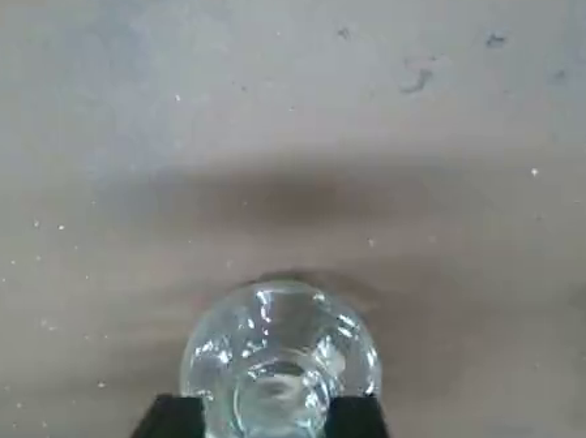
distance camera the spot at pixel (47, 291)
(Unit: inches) The spot at pixel (47, 291) appears at a camera distance of 9.1 inches.
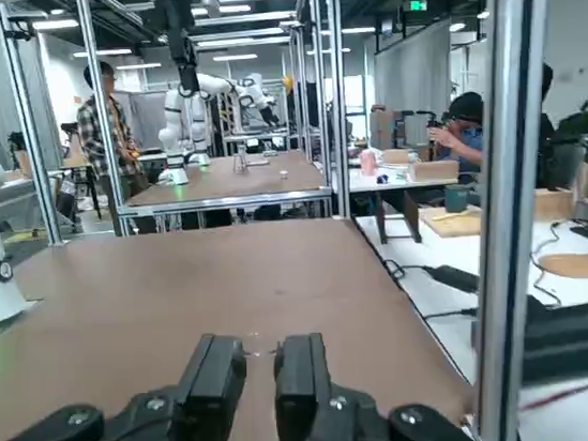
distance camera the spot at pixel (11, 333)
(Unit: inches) The spot at pixel (11, 333) appears at a camera distance of 37.0 inches.
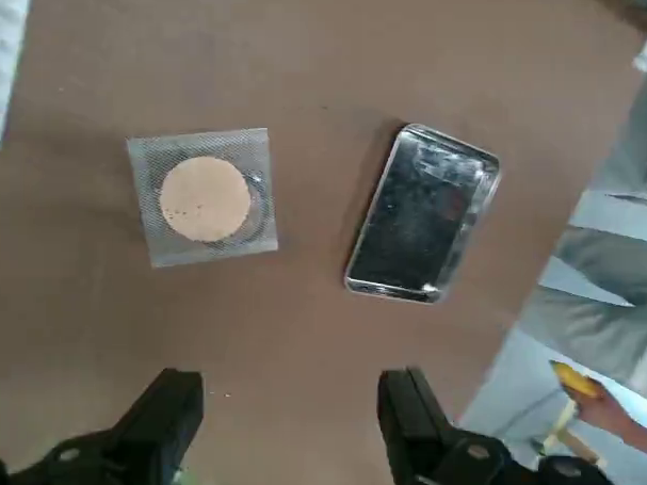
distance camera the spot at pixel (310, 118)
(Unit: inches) The spot at pixel (310, 118) appears at a camera distance of 20.9 inches.
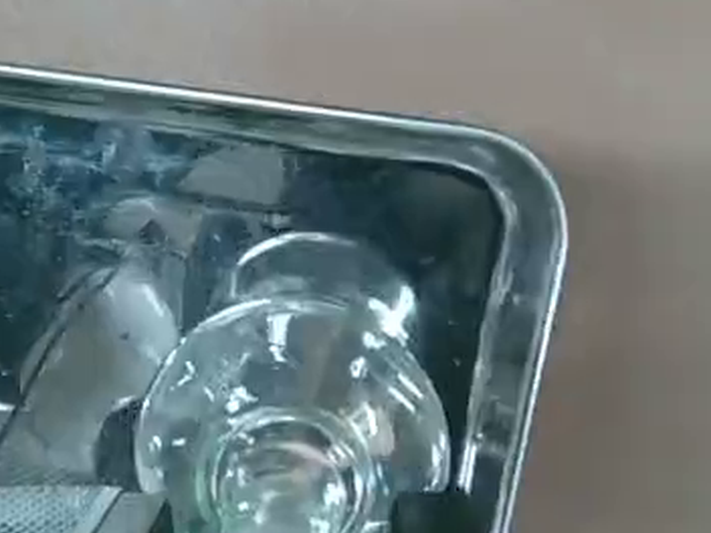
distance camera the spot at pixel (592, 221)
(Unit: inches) The spot at pixel (592, 221) appears at a camera distance of 8.8 inches.
